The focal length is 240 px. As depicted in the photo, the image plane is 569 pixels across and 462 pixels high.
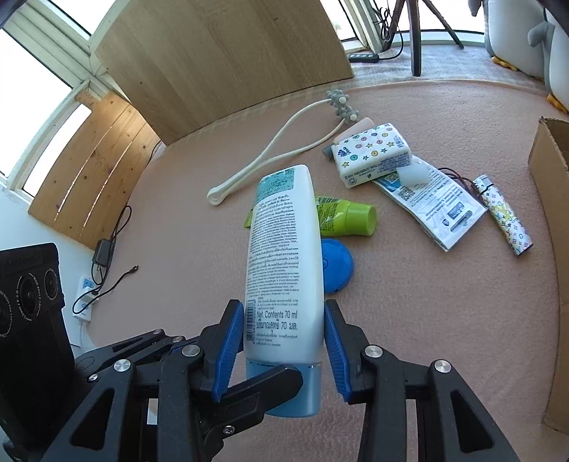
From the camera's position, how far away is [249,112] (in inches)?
17.52

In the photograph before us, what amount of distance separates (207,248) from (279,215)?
0.673ft

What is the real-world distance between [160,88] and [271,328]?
61.2 centimetres

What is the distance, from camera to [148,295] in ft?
1.084

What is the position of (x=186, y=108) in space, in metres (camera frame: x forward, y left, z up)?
(0.495, 0.239, 0.307)

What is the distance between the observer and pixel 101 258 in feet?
1.514

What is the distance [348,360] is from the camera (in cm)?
7.1

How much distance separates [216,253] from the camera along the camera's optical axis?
0.956 ft

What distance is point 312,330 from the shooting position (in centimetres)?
10.2

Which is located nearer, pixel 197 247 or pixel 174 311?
pixel 174 311

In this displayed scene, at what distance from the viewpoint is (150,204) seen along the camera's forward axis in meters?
0.477

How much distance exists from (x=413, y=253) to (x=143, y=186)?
65.2 centimetres

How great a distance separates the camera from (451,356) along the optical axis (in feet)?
0.409

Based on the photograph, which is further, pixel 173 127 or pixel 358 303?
pixel 173 127

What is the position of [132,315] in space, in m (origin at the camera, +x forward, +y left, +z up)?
(0.331, 0.265, -0.143)

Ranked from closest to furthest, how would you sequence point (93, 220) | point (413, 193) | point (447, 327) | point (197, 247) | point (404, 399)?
point (404, 399) < point (447, 327) < point (413, 193) < point (197, 247) < point (93, 220)

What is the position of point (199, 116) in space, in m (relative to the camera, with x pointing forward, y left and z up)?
(0.509, 0.207, 0.285)

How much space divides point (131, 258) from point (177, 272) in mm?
193

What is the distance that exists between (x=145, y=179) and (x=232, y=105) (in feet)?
1.110

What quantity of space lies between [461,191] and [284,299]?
181 mm

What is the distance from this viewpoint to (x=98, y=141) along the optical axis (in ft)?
1.637

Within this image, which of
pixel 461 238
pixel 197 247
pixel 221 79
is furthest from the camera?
pixel 221 79
